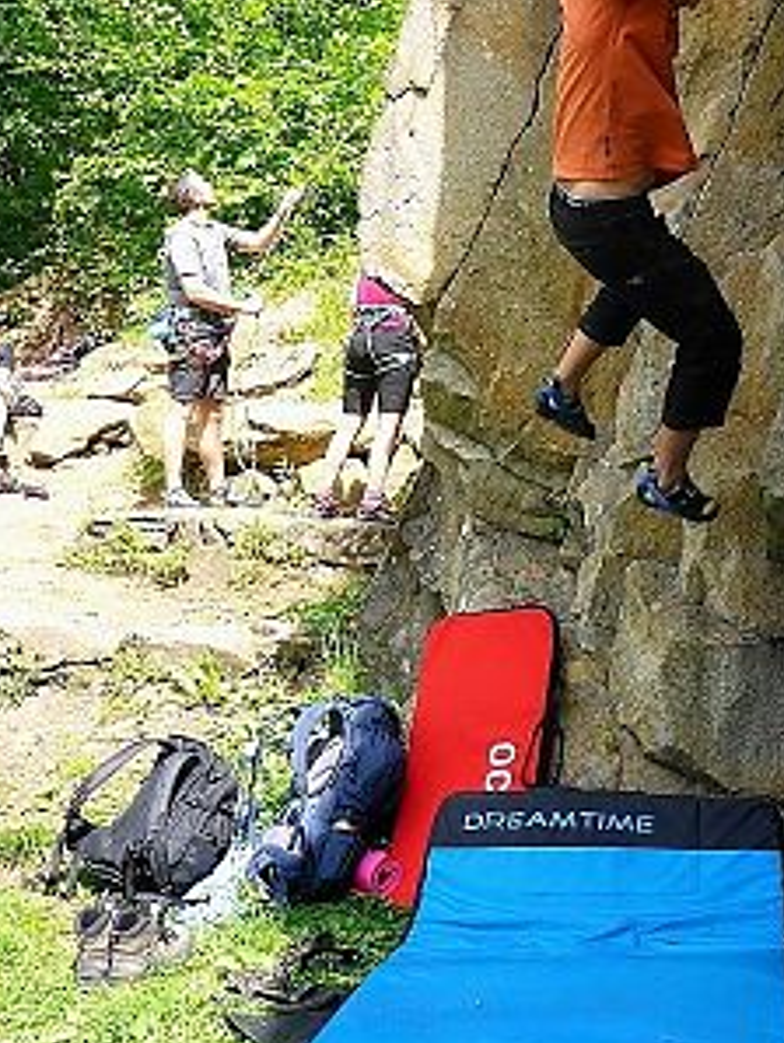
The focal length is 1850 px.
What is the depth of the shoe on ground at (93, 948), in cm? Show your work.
Edges: (94, 900), (92, 986)
Real size ≈ 29.1 cm
Size in the image = √((94 − 92)² + (986 − 900)²) = 86 px
Distance = focal length × real size / size in the image = 1850 × 29.1 / 86 = 626.0 cm
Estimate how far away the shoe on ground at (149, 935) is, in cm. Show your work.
Edges: (108, 941), (192, 940)
Real size ≈ 28.5 cm
Size in the image = √((192 − 108)² + (941 − 940)²) = 84 px
Distance = focal length × real size / size in the image = 1850 × 28.5 / 84 = 627.7 cm
